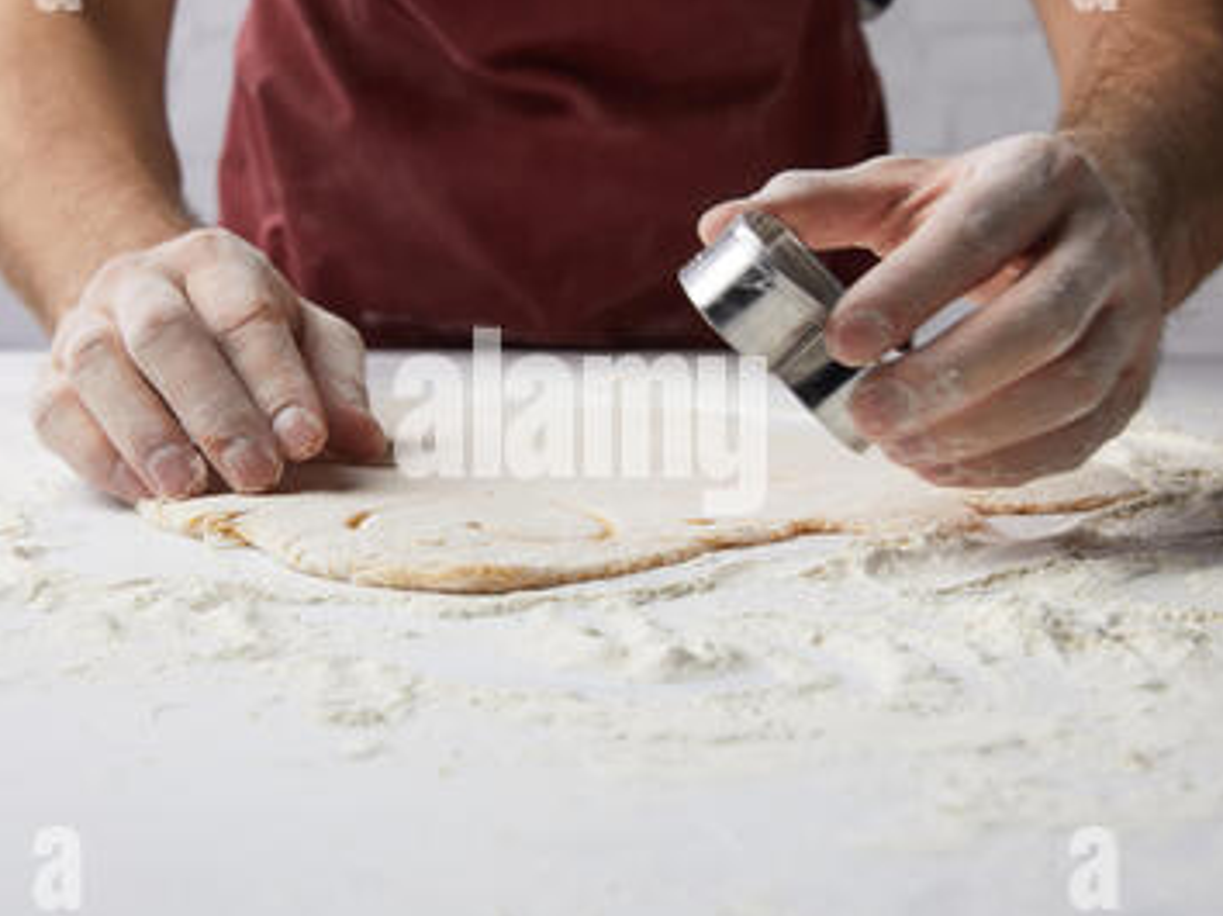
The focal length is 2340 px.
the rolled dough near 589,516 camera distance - 0.801 metres
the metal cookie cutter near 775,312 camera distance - 0.695 metres
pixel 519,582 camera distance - 0.723 metres
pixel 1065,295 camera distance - 0.708 metres
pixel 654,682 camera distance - 0.639 metres
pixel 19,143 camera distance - 1.021 metres
